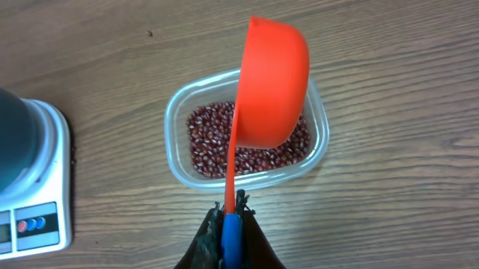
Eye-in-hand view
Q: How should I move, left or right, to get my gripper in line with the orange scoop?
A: Right
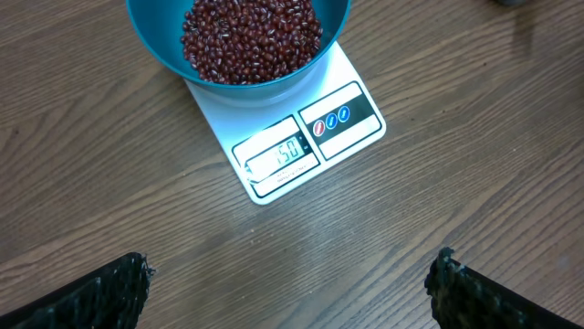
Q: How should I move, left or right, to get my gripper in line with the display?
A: Left
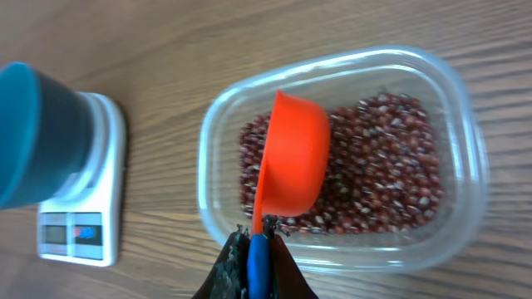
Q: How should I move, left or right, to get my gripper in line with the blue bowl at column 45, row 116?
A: Left
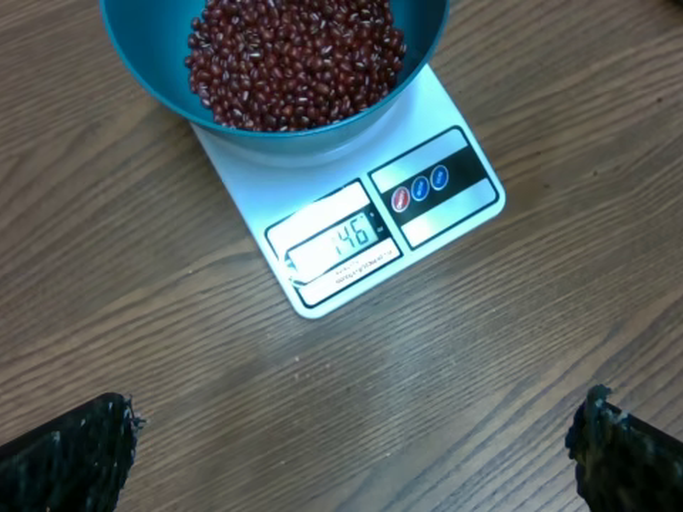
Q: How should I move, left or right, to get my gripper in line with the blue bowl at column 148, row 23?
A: Left
